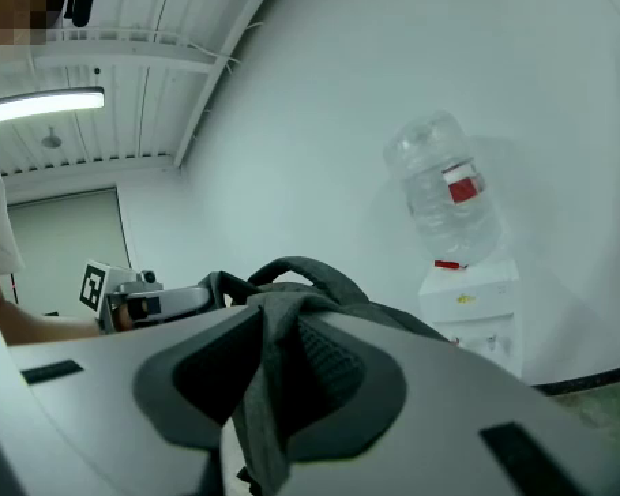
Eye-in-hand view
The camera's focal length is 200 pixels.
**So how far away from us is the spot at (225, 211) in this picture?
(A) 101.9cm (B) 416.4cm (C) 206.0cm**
C

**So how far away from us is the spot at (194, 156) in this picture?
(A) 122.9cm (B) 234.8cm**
B

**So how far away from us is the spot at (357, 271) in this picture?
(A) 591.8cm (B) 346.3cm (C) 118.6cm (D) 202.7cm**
C

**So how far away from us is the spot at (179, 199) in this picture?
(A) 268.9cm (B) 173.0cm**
A

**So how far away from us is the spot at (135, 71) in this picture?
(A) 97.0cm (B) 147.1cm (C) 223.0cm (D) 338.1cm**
A

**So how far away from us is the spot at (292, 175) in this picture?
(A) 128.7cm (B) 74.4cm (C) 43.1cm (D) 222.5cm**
A

